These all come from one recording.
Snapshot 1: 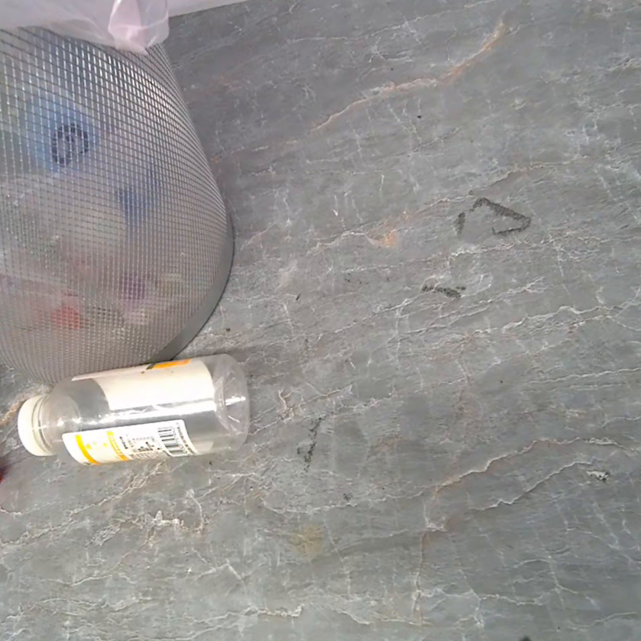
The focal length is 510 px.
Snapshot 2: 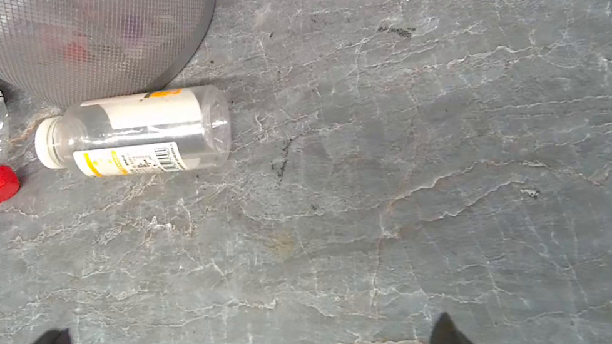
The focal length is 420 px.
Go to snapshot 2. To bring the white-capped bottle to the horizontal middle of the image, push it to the right.
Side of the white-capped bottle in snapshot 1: left.
